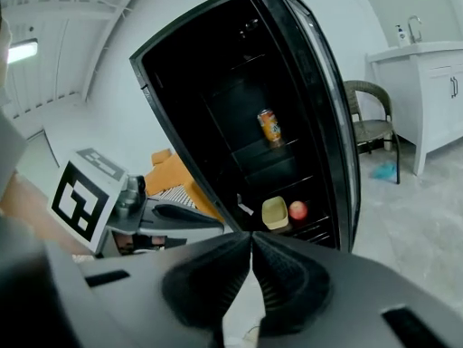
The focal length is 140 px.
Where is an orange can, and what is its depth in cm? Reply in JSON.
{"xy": [269, 126], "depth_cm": 48.6}
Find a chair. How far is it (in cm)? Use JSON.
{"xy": [373, 130], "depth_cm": 63.5}
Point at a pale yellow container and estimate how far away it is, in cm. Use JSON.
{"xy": [273, 213], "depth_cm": 63.8}
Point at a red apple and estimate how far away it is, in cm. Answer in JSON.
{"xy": [297, 211], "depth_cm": 53.0}
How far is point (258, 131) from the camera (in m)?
0.63
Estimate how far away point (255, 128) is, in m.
0.62
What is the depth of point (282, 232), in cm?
54.9
